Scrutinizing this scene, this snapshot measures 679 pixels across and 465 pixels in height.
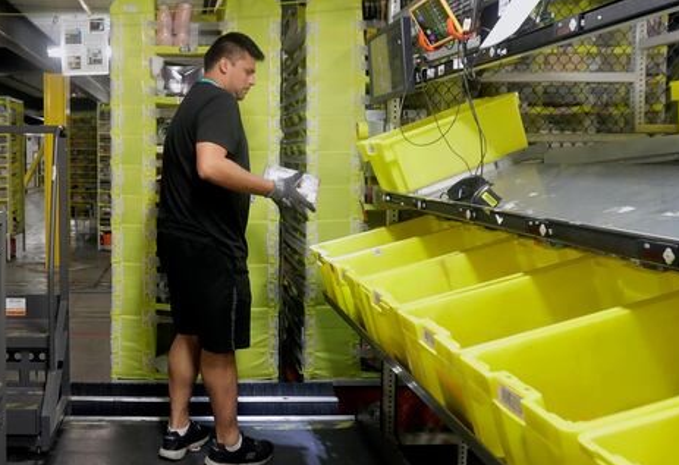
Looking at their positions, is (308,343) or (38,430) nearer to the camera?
(38,430)

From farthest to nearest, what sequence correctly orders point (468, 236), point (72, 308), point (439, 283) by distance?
1. point (72, 308)
2. point (468, 236)
3. point (439, 283)

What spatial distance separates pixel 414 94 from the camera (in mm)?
5021

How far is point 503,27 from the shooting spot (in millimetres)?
2759

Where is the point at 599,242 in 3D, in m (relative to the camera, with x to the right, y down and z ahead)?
(0.68, 0.03, 2.01)

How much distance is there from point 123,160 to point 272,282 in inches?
47.5

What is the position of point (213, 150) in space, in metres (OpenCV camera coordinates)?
(-0.60, -0.39, 3.36)

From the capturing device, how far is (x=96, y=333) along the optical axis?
684cm

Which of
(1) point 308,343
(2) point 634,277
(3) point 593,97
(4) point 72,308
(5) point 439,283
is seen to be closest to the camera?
(2) point 634,277

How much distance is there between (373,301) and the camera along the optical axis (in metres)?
2.74

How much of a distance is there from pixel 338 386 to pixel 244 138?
1.90 metres

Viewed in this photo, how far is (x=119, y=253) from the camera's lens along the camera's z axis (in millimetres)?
4383

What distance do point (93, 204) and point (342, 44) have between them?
11131mm

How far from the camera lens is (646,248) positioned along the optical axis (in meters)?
1.80

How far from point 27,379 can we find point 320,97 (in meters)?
2.46

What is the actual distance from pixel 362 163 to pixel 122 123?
5.05 ft

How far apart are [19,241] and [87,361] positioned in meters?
8.13

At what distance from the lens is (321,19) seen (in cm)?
446

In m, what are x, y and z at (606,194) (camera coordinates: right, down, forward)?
(0.88, -0.13, 2.52)

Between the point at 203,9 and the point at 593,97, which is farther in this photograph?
the point at 593,97

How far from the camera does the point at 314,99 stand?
4.49 m

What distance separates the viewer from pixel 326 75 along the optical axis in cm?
449

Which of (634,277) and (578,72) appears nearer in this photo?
(634,277)
